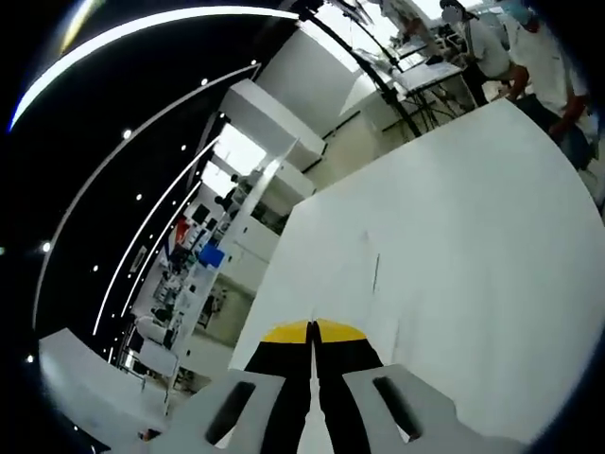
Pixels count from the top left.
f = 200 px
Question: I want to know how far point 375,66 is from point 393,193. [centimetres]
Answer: around 49.5 centimetres

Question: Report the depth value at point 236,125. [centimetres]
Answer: around 404.7 centimetres

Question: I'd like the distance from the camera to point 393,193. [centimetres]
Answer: around 56.6 centimetres

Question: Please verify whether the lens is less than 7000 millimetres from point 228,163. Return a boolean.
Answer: true

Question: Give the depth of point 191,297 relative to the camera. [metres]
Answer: around 1.749 metres

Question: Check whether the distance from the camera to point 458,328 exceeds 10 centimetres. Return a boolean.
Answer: true

